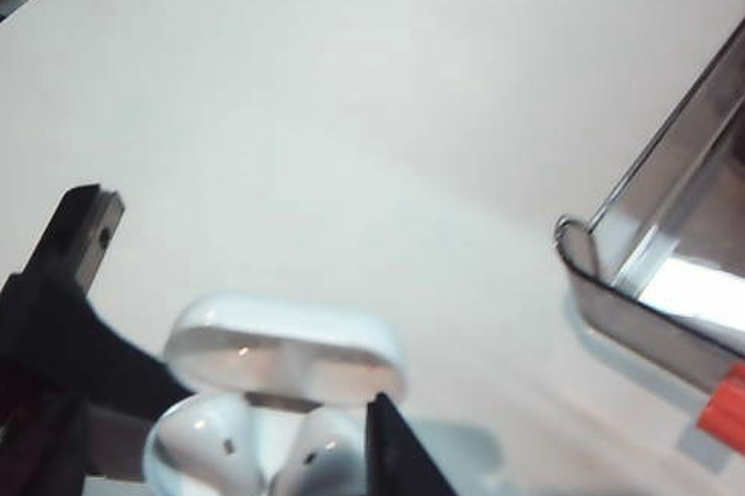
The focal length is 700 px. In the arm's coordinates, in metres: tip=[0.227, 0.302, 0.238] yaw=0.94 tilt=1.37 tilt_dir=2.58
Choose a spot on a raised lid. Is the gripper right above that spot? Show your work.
Raised lid: pixel (282, 342)
Spot straight below the gripper: (284, 481)
Gap right in the picture ≈ 0.001 m
Gap up in the picture ≈ 0.021 m
Picture right, in the arm's axes = (cos(yaw), sin(yaw)) = (cos(0.94), sin(0.94)) = (0.590, 0.808)
Picture up, in the arm's axes = (-sin(yaw), cos(yaw)) = (-0.808, 0.590)
Move = gap right × picture right + gap up × picture up = 0.001 × (0.590, 0.808) + 0.021 × (-0.808, 0.590) = (-0.016, 0.013) m
New position = tip + move = (0.227, 0.302) + (-0.016, 0.013) = (0.211, 0.315) m
Distance to move = √((-0.016)² + 0.013²) = 0.021 m
Lined up (within 0.02 m)? 0.021 ≥ 0.02, so no
